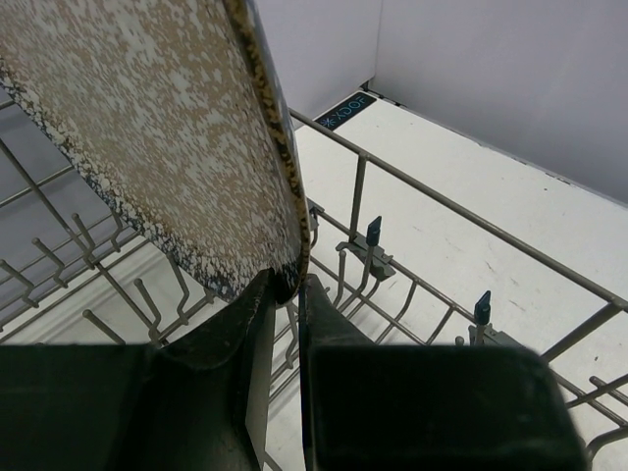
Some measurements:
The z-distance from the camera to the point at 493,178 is 44.2 centimetres.
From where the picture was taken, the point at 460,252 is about 37.8 centimetres away.
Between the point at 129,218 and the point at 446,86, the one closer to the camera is the point at 129,218.
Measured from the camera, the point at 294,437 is 27.3 centimetres away.
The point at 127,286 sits 35.2 centimetres from the camera.
